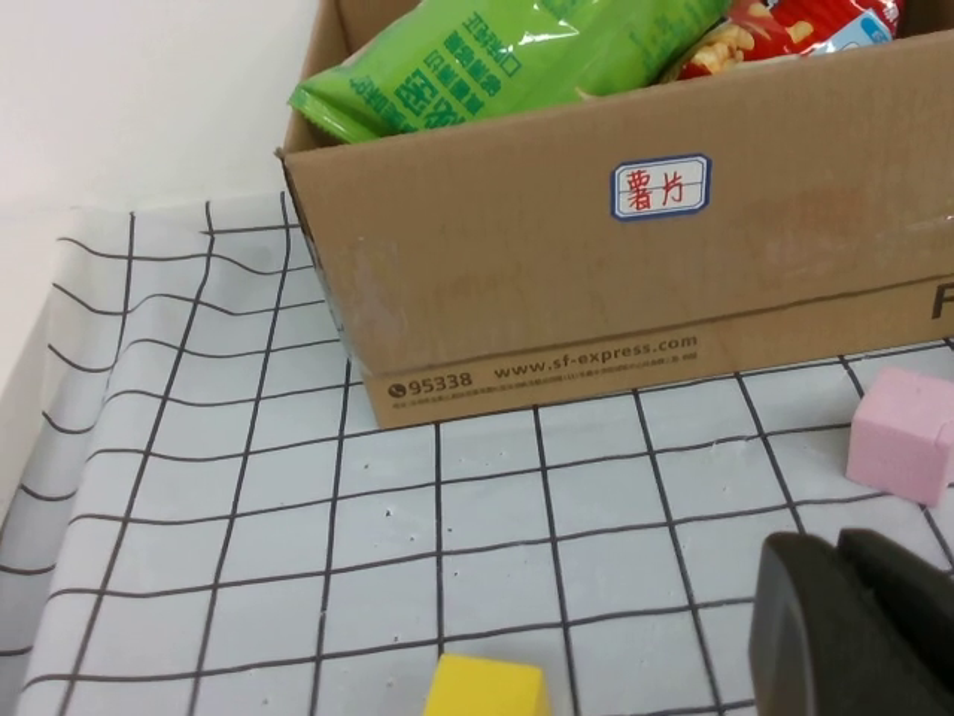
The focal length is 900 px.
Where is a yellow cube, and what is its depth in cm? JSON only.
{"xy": [468, 686], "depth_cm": 29.4}
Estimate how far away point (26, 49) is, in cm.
53.6
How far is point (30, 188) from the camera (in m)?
0.59
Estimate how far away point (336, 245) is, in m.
0.37
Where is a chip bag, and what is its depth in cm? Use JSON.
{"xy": [458, 60], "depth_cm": 35.2}
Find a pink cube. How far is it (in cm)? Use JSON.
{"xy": [902, 425], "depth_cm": 34.4}
